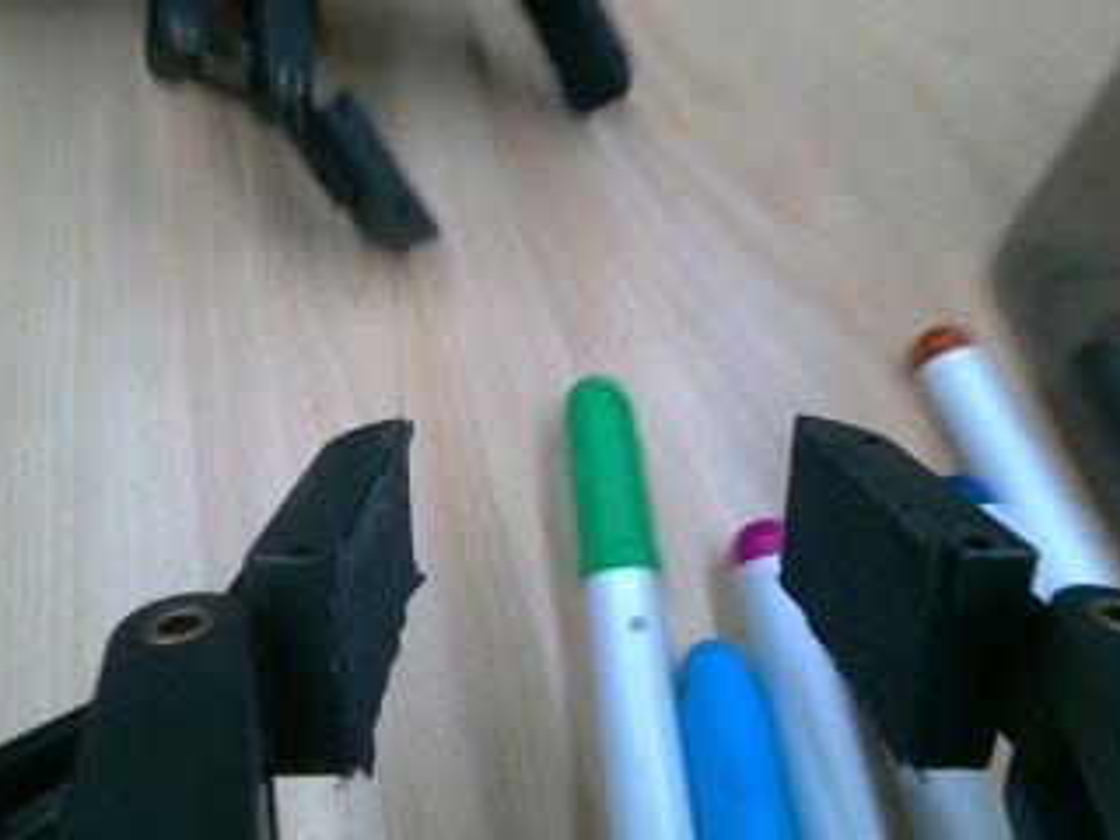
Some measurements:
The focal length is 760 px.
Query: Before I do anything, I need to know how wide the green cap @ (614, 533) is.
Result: About 0.015 m.
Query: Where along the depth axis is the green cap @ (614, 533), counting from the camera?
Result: About 0.154 m.
